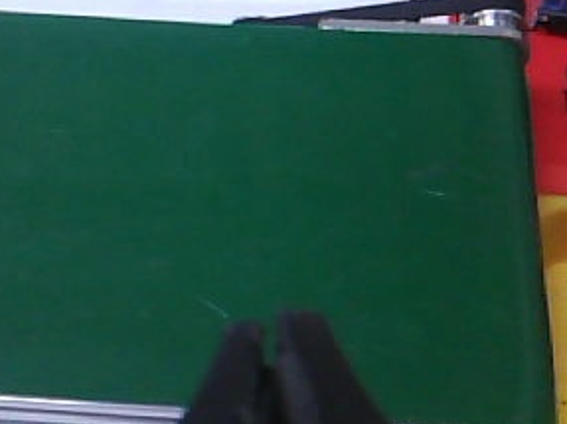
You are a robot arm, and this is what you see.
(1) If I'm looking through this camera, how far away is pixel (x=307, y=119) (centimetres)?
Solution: About 34.4 cm.
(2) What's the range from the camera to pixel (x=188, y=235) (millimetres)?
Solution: About 323 mm.
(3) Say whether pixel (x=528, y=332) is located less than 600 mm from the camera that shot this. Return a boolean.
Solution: True
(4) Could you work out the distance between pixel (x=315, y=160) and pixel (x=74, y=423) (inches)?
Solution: About 4.6 in.
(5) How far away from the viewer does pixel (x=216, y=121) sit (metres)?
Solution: About 0.344 m.
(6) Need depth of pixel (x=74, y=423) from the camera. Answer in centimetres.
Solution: About 30.2 cm.
